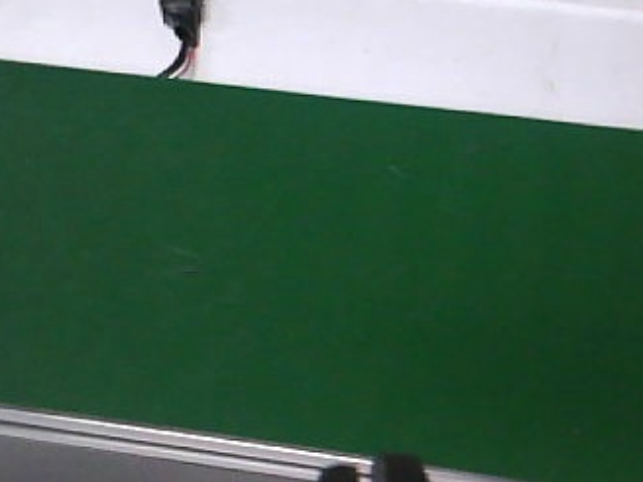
What depth would a depth sensor at the camera report for the spot at (248, 136)? In meters, please.
=> 0.371 meters
From the viewpoint of this shot, is the spot at (244, 292) under 0.57 meters away? Answer yes or no.
=> yes
Does the spot at (268, 120) lie beyond 0.2 meters of the camera? Answer yes or no.
=> yes
please estimate depth for the spot at (600, 185)
In meters, please.
=> 0.347 meters
Estimate the camera's range to the spot at (234, 134). In meters, please.
=> 0.372 meters
Please tell me the depth of the spot at (280, 40) as seen from the camera. In meters, please.
=> 0.506 meters
